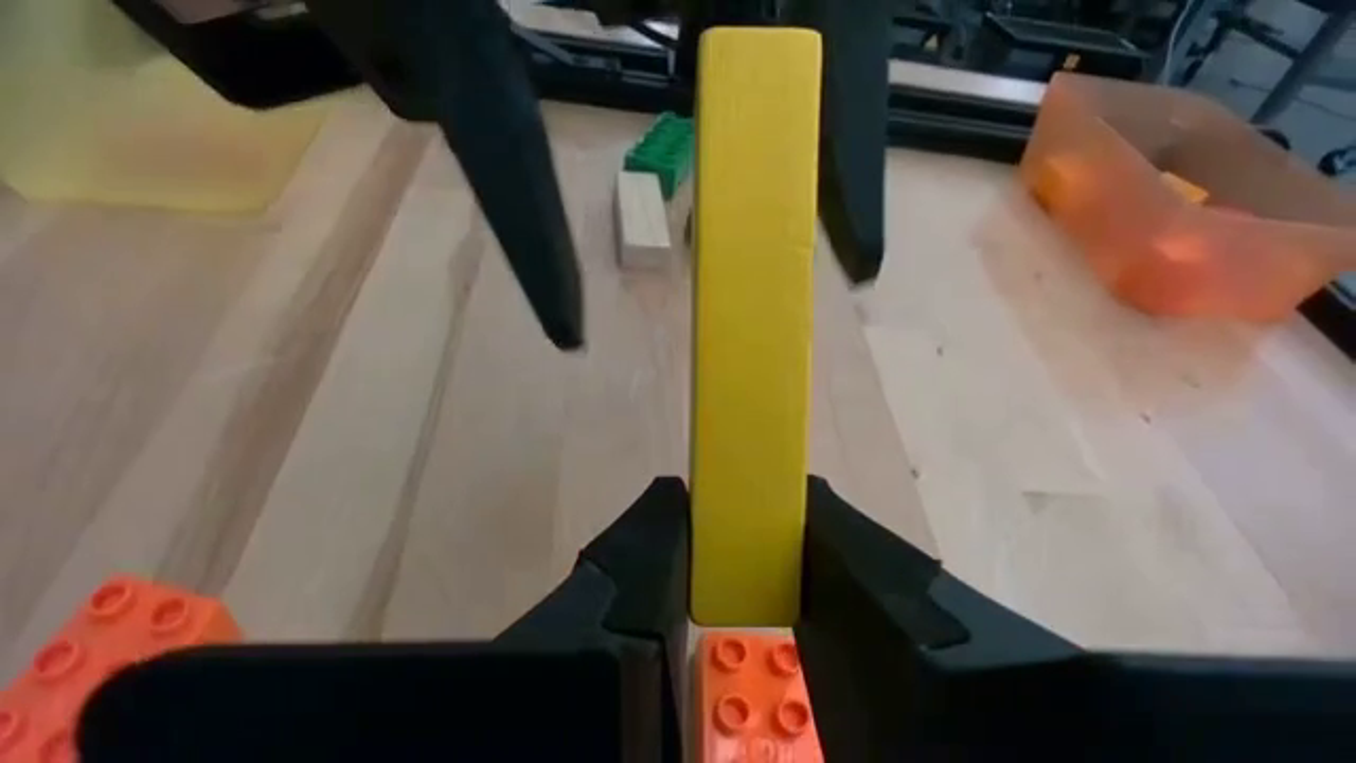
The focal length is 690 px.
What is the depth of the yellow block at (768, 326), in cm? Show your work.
Real size ≈ 1.4 cm
Opposite edges: (696, 325), (811, 328)
Size in the image = √((811 − 696)² + (328 − 325)²) = 115 px
Distance from the camera = focal length × real size ÷ size in the image = 690 × 1.4 ÷ 115 = 8.4 cm
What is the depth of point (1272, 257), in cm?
36.7
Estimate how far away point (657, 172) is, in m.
0.388
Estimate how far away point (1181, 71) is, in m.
3.339
